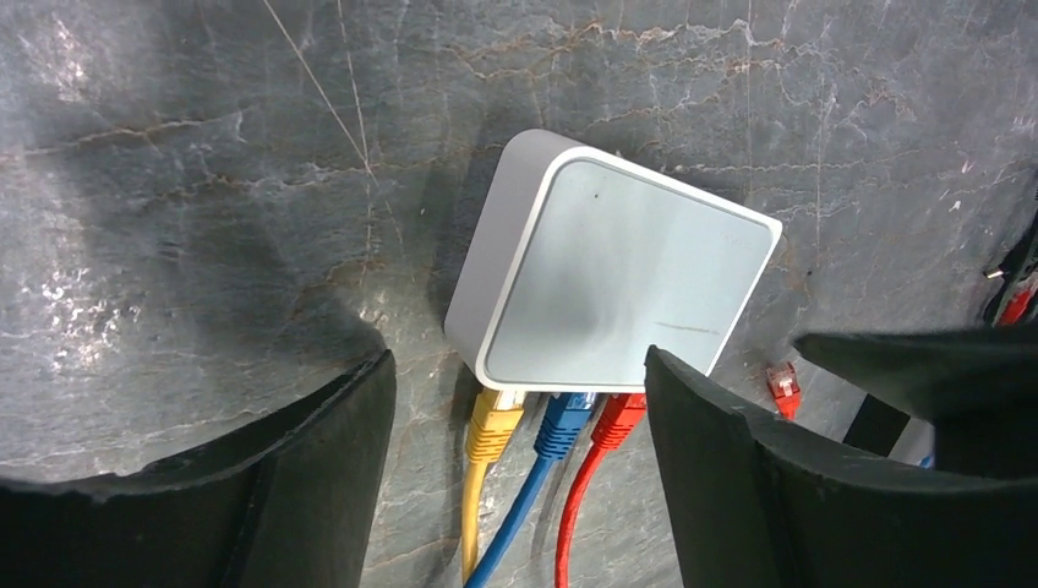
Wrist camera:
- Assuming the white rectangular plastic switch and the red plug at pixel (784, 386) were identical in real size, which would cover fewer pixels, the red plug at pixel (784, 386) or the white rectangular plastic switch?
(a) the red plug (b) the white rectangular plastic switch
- (a)
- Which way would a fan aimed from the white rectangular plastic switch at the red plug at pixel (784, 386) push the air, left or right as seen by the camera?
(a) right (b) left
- (a)
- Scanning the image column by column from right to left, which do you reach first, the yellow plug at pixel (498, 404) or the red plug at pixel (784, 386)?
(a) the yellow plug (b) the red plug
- (b)
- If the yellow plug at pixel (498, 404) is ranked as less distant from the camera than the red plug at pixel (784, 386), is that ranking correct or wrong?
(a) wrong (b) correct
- (b)
